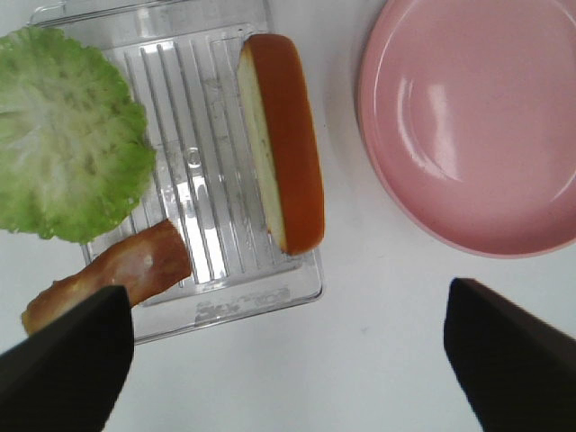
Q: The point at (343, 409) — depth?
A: 32.6 centimeters
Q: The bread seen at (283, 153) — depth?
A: 17.2 centimeters
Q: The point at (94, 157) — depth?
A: 26.2 centimeters
